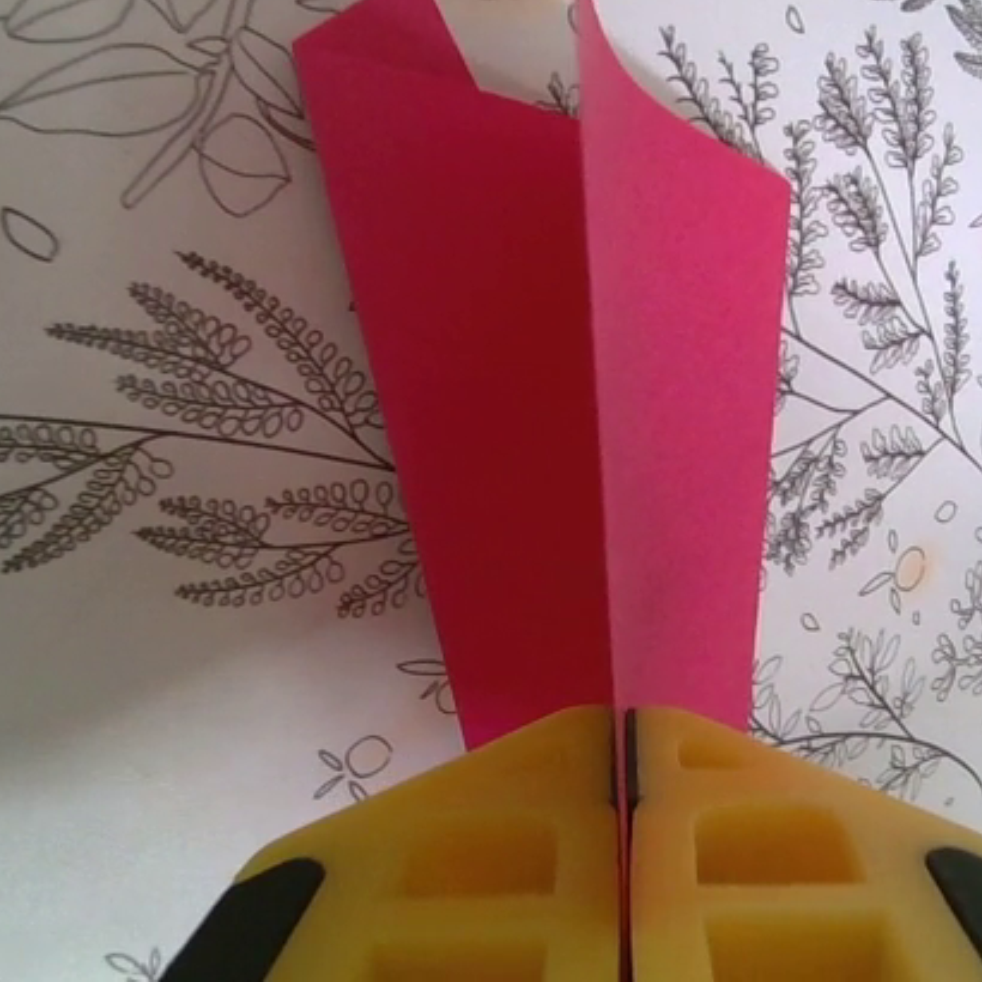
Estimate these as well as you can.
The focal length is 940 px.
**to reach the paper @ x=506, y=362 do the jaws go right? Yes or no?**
No.

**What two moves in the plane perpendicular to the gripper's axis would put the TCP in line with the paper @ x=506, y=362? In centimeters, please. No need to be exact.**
Left: 1 centimeter, then up: 3 centimeters.

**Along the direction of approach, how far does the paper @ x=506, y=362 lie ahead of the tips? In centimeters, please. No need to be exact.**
3 centimeters.

